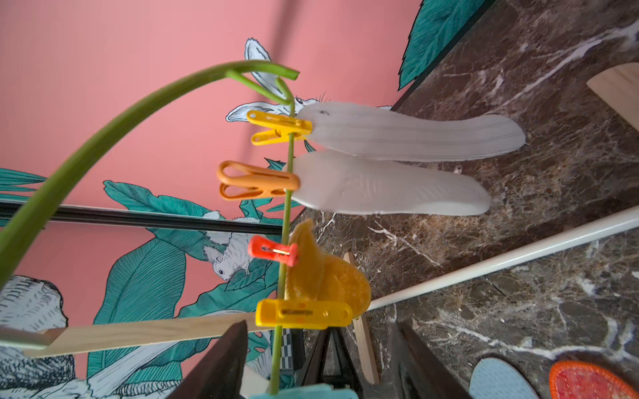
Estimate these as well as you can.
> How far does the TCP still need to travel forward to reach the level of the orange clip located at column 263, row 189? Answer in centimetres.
The orange clip located at column 263, row 189 is 7.4 cm ahead.
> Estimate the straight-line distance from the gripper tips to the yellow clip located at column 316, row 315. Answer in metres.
Close to 0.026 m.
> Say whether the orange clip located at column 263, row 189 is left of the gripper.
Yes.
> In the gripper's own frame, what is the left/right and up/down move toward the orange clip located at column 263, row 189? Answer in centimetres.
Go 3.6 cm to the left and 3.1 cm up.
